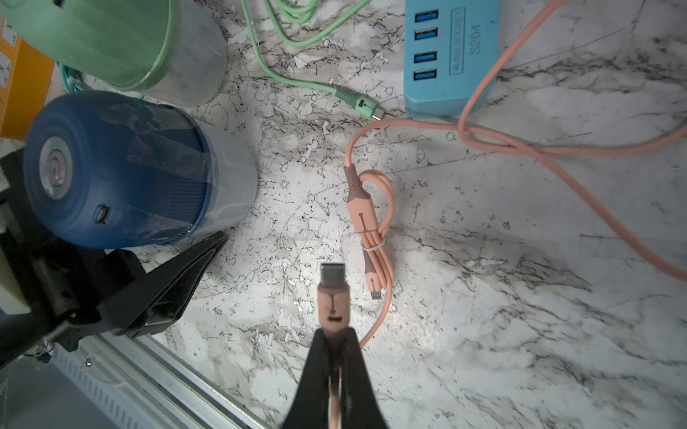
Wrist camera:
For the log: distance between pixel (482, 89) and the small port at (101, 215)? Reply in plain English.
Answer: The straight-line distance between pixel (482, 89) and the small port at (101, 215) is 21.4 cm.
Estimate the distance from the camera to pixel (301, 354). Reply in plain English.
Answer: Pixel (301, 354) is at a depth of 21.0 cm.
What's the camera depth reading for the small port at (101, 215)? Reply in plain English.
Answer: Along the camera's viewing axis, the small port at (101, 215) is 12.5 cm out.
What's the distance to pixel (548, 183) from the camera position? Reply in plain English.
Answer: The camera's distance to pixel (548, 183) comes out to 14.9 cm.
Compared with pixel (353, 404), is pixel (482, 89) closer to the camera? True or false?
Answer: false
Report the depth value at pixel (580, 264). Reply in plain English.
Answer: The estimated depth of pixel (580, 264) from the camera is 14.5 cm.
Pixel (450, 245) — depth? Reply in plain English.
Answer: Pixel (450, 245) has a depth from the camera of 16.8 cm.
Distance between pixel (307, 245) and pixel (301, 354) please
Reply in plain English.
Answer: Pixel (307, 245) and pixel (301, 354) are 9.1 cm apart.
